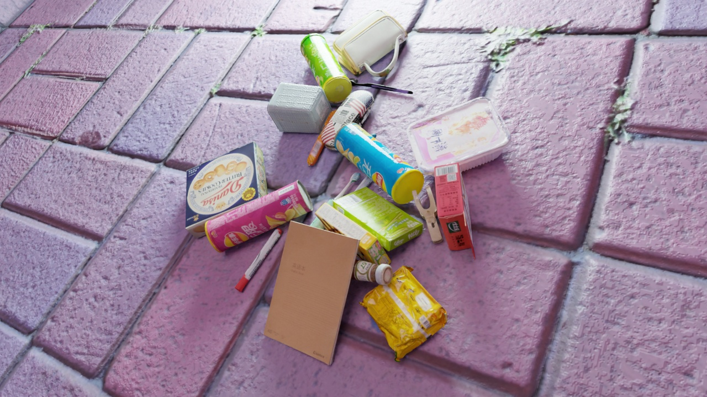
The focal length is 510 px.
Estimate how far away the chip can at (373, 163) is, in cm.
98.4
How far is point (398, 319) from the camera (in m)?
0.795
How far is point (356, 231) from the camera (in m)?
0.892
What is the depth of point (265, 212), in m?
0.991
